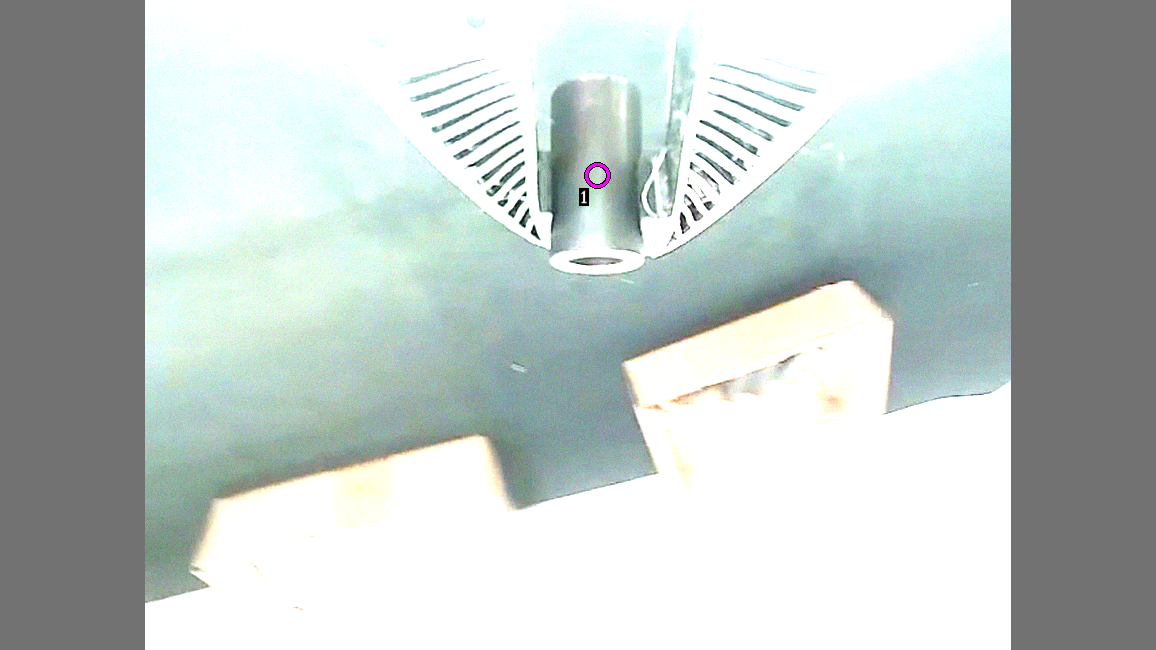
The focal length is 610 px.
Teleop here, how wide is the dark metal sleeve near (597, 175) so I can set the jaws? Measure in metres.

0.018

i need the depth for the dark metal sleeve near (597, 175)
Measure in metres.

0.124

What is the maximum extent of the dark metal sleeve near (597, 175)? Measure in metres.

0.040

